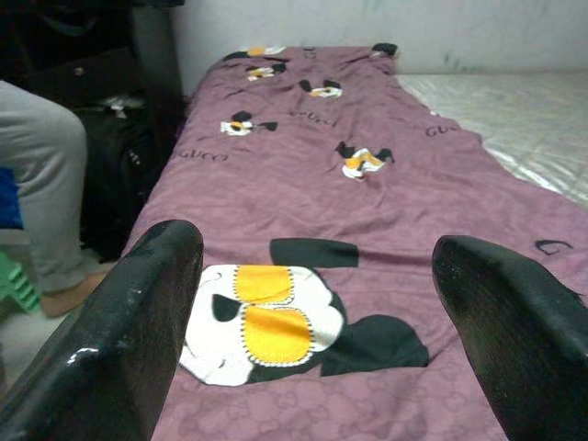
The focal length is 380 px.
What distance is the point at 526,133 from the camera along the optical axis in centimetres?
84.6

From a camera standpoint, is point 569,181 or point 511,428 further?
point 569,181

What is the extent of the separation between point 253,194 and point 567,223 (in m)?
0.433

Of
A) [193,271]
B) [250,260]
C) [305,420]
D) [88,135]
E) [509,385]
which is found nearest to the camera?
[509,385]

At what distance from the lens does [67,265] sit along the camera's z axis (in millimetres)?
867

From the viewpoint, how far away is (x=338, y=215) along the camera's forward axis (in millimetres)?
528

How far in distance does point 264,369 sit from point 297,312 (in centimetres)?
6.6

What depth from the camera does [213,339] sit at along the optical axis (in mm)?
346

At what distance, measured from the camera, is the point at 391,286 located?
0.401 m

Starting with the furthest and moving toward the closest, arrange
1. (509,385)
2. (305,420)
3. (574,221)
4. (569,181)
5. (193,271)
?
1. (569,181)
2. (574,221)
3. (305,420)
4. (193,271)
5. (509,385)

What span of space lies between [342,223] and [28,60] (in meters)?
0.961

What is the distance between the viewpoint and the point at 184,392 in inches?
11.54

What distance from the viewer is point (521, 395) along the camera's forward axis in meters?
0.066

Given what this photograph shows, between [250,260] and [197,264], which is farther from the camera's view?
[250,260]

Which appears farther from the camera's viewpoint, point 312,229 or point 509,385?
point 312,229

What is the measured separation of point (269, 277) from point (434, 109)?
0.794 meters

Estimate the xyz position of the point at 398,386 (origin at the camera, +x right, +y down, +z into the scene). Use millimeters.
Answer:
(76, 123, 274)

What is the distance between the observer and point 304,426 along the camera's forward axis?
9.84 inches

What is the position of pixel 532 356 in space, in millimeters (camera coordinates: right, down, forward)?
(40, 23, 62)

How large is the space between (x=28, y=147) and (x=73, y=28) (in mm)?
366

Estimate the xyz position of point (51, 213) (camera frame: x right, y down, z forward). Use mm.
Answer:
(-516, -13, 794)

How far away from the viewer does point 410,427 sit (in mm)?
242

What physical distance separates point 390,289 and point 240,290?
160 millimetres
